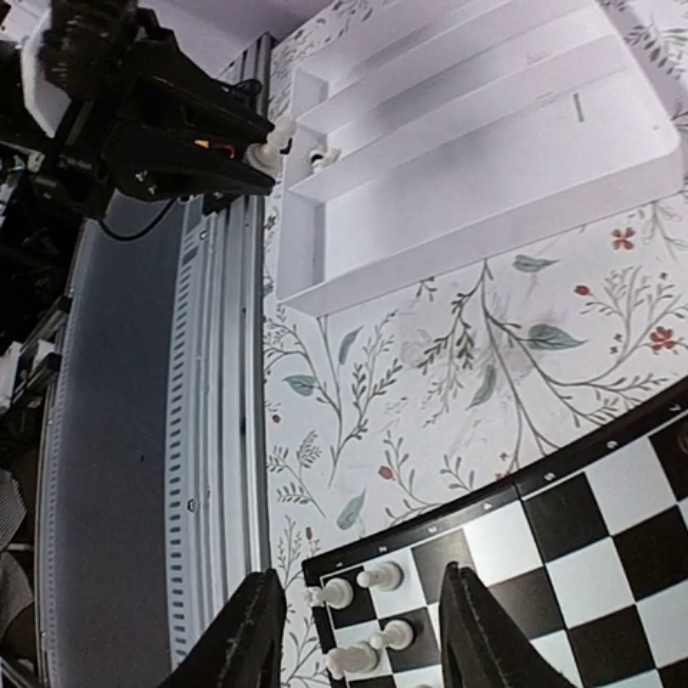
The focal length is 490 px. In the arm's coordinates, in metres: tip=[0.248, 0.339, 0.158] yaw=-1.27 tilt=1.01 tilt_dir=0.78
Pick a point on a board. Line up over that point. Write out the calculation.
Board: pixel (605, 545)
Where the gripper would land: (540, 551)
Offset right in the image ≈ 0.030 m
Offset up in the image ≈ -0.001 m
Image right, in the arm's axes = (cos(yaw), sin(yaw)) = (cos(-1.27), sin(-1.27)) = (0.296, -0.955)
Image up, in the arm's axes = (-sin(yaw), cos(yaw)) = (0.955, 0.296)
Move = offset right · image right + offset up · image up = 0.030 · (0.296, -0.955) + (-0.001) · (0.955, 0.296) = (0.008, -0.029) m
Target = tip + move = (0.248, 0.339) + (0.008, -0.029) = (0.256, 0.310) m
Length of the move = √(0.008² + (-0.029)²) = 0.030 m
Already lined up (within 0.02 m)? 0.030 ≥ 0.02, so no
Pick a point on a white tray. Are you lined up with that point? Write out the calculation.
White tray: pixel (498, 125)
Where the gripper would land: (540, 551)
Offset right in the image ≈ 0.016 m, ignoring height (the point only appears left of the landing spot because of the viewpoint)
Offset up in the image ≈ 0.257 m
Image right, in the arm's axes = (cos(yaw), sin(yaw)) = (cos(-1.27), sin(-1.27)) = (0.296, -0.955)
Image up, in the arm's axes = (-sin(yaw), cos(yaw)) = (0.955, 0.296)
Move = offset right · image right + offset up · image up = 0.016 · (0.296, -0.955) + 0.257 · (0.955, 0.296) = (0.250, 0.061) m
Target = tip + move = (0.248, 0.339) + (0.250, 0.061) = (0.498, 0.400) m
Length of the move = √(0.250² + 0.061²) = 0.257 m
Lined up (within 0.02 m)? 0.257 ≥ 0.02, so no
